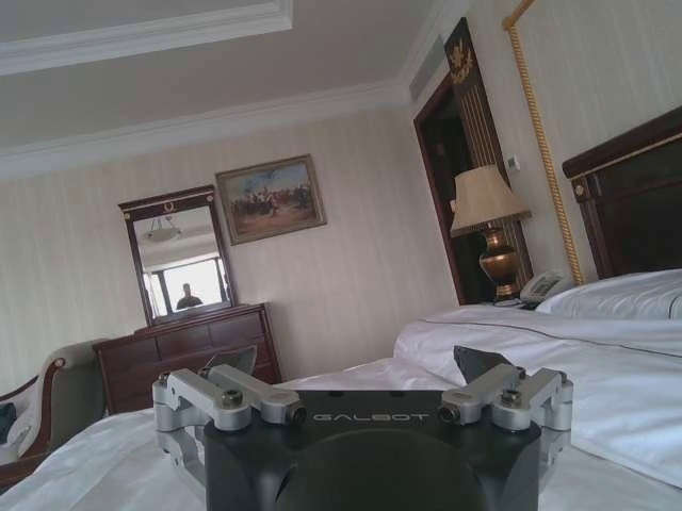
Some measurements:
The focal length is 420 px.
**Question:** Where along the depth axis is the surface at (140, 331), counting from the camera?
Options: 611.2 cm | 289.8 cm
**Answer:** 289.8 cm

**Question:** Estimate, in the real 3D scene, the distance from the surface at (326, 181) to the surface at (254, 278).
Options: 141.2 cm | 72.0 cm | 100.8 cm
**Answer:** 100.8 cm

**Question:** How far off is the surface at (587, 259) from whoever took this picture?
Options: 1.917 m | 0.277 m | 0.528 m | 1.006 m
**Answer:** 1.917 m

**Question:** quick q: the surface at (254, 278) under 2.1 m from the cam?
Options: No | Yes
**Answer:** No

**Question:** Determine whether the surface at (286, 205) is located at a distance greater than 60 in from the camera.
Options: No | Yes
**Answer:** Yes

